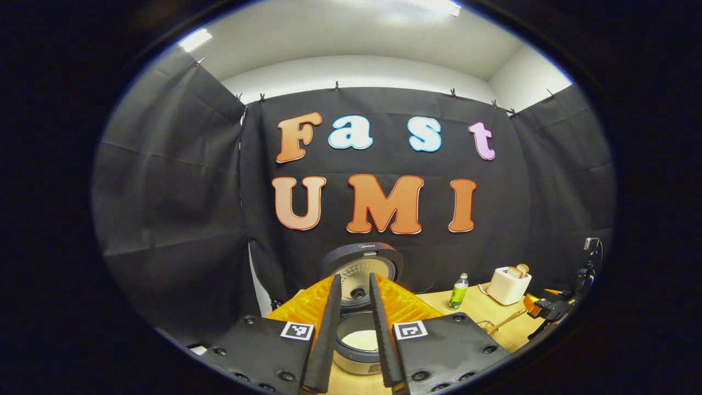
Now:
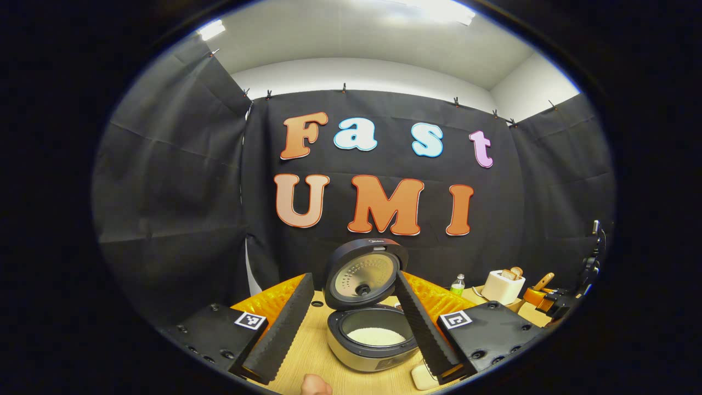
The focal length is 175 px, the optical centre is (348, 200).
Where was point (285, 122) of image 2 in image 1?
[279, 124]
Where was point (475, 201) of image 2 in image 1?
[478, 195]
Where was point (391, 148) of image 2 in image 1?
[387, 145]
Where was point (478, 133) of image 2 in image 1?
[478, 124]
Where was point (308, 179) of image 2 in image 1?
[305, 181]
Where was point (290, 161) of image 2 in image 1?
[286, 163]
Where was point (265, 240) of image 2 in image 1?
[267, 243]
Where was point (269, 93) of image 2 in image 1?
[262, 96]
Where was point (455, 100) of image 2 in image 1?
[452, 91]
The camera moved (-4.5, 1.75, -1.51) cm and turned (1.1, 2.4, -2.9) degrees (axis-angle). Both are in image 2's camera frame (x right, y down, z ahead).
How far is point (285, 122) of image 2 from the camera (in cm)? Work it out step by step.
Match in image 1: (279, 124)
Lens distortion: too large to triangulate
Depth: about 93.7 cm
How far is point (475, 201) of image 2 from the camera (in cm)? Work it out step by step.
Match in image 1: (478, 195)
Lens distortion: too large to triangulate
Depth: about 76.2 cm
